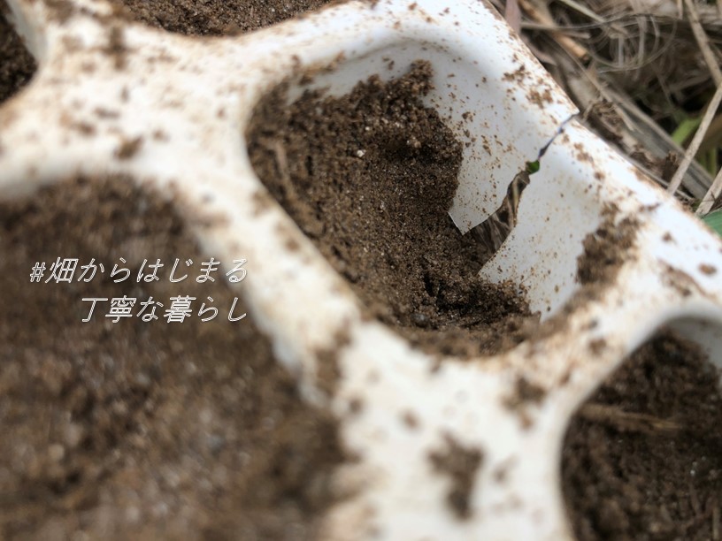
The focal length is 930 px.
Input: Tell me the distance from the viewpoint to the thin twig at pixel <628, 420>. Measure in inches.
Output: 5.1
